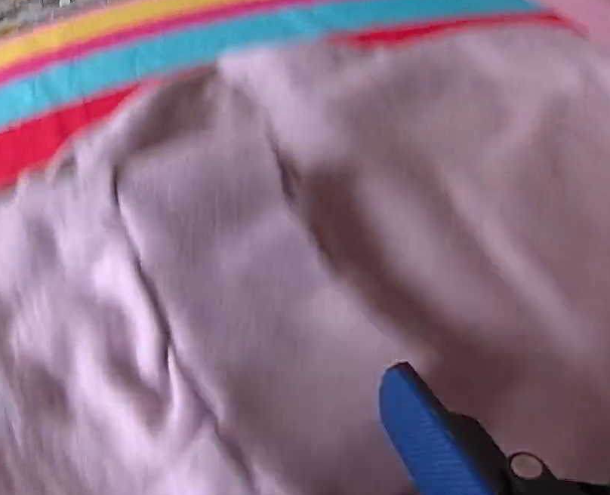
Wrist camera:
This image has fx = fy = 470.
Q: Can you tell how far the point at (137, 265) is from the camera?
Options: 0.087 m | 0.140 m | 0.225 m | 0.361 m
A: 0.140 m
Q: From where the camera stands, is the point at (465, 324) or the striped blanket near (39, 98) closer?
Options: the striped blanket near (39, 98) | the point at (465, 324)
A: the point at (465, 324)
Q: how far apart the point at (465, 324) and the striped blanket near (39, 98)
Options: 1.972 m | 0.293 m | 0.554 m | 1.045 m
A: 0.293 m
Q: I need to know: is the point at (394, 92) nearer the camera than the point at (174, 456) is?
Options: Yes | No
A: No
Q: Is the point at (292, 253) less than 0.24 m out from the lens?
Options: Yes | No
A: Yes
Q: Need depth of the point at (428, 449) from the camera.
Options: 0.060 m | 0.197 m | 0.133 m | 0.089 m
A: 0.089 m
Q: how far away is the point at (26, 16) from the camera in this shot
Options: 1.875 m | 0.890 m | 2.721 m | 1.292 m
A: 0.890 m
